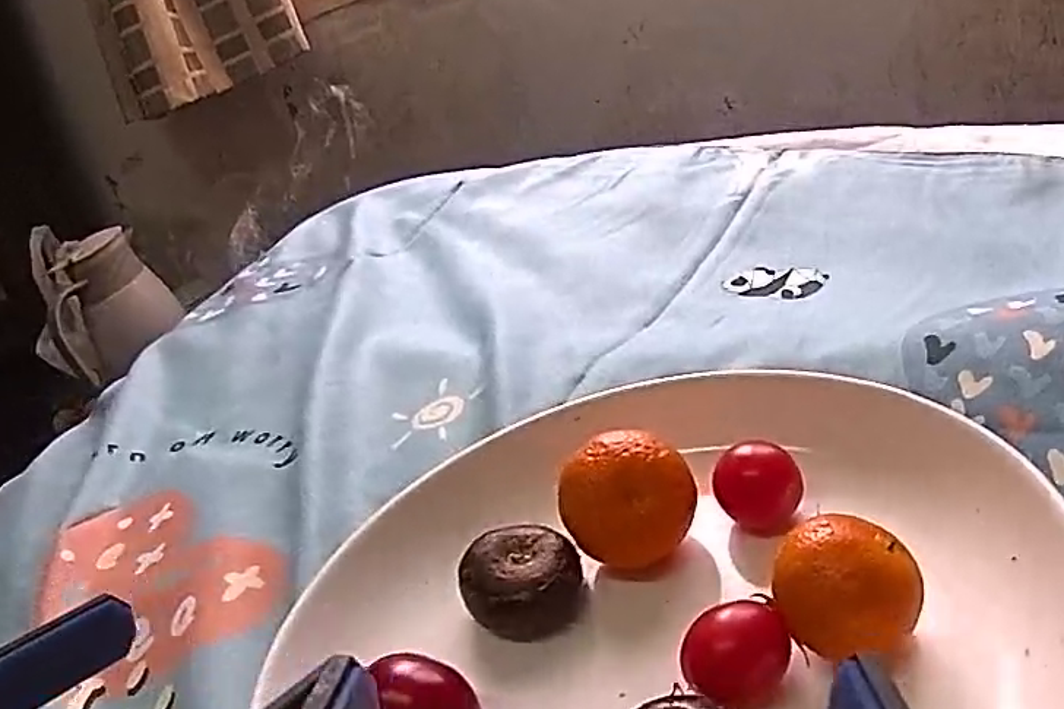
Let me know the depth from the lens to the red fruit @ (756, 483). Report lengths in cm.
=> 29.6 cm.
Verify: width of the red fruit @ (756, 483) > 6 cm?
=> No.
